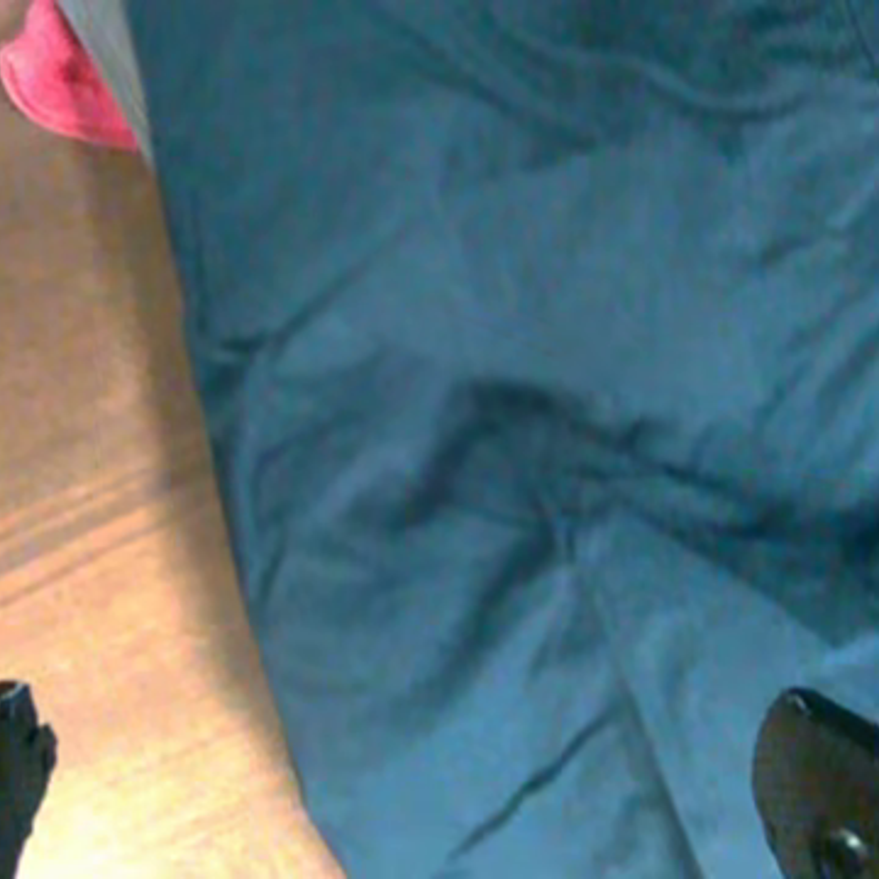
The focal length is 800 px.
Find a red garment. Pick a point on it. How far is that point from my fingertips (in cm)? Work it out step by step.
Where the fingertips would meet: pixel (396, 727), depth: about 9.5 cm
Red garment: pixel (54, 86), depth: about 24.7 cm
Forward = object depth - fingertip depth = 24.7 - 9.5 = 15.2 cm
Right of the fingertips: about -10.8 cm
Down from the fingertips: about -14.5 cm
Total distance = sqrt(forward^2 + right^2 + down^2) = sqrt(15.2^2 + (-10.8)^2 + (-14.5)^2) = 23.6 cm
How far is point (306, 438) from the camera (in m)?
0.21
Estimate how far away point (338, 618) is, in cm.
20.9
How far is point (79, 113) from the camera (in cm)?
25.3
